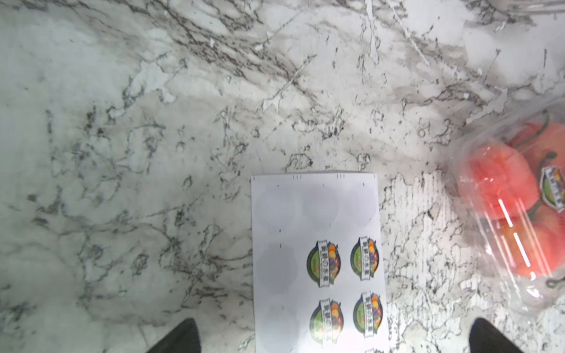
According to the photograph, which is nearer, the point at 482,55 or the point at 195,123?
the point at 195,123

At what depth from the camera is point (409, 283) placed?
150 millimetres

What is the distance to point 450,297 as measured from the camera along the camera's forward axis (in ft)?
0.50

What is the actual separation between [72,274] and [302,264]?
10.1cm

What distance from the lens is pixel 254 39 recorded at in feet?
0.51

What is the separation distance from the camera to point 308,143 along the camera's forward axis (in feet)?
0.50

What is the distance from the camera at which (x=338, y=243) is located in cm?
14.7

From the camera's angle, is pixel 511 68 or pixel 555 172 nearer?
pixel 555 172

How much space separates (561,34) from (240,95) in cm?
26.1

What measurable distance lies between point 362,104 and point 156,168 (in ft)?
0.38

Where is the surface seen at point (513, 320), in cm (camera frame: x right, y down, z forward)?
(15.3, 9.0, 15.5)

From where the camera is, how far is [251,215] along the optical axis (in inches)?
5.67

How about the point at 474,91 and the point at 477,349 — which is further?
the point at 474,91

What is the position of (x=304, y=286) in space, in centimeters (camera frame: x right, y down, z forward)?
(1.2, 5.5, 14.3)

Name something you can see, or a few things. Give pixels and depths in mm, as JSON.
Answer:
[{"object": "white sticker sheet", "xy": [318, 288], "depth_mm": 144}]

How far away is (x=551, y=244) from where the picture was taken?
0.12 meters

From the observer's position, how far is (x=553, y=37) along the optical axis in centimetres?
18.5

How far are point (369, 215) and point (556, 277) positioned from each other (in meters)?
0.10
